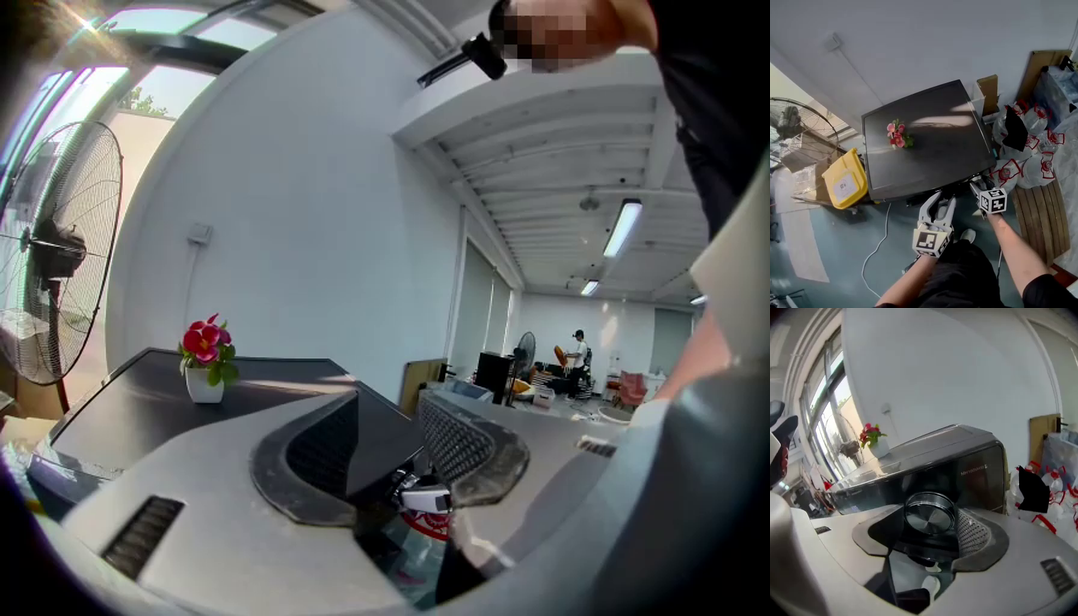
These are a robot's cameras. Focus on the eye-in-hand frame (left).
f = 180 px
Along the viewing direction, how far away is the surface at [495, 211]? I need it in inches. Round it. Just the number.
83
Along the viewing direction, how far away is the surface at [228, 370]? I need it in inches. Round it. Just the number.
9
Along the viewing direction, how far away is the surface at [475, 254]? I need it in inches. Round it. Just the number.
103
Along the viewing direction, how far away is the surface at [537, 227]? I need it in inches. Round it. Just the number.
84
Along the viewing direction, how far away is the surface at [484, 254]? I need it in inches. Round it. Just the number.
111
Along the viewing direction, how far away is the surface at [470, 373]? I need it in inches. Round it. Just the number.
113
